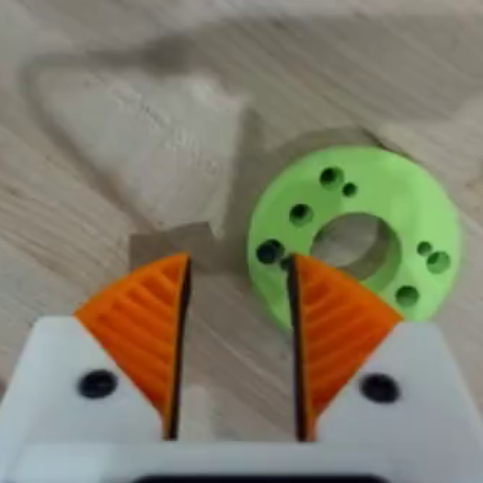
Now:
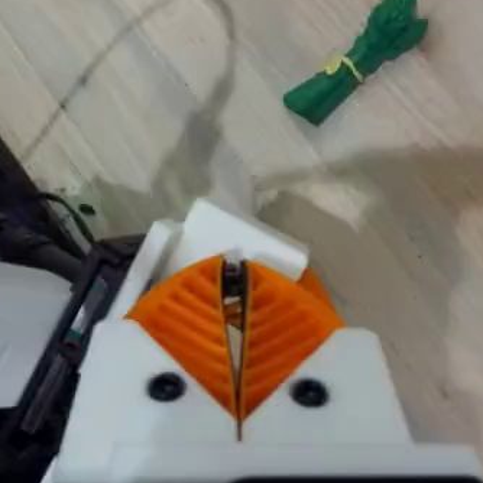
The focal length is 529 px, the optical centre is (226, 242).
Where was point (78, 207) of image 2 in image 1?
out of view
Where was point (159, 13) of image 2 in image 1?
out of view
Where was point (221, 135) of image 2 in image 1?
out of view
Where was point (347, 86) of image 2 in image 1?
out of view
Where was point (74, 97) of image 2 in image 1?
out of view
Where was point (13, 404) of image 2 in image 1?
out of view
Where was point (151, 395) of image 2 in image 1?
on the gripper
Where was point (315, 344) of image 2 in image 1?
on the gripper
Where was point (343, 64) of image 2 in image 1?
out of view
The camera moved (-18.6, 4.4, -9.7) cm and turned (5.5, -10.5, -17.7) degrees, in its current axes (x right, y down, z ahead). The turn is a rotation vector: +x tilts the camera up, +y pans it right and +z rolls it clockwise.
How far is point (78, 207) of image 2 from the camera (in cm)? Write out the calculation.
In image 1: out of view, so can't triangulate
Depth ~ 42.8 cm
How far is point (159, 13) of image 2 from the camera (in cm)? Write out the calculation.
In image 1: out of view, so can't triangulate
Depth ~ 38.9 cm
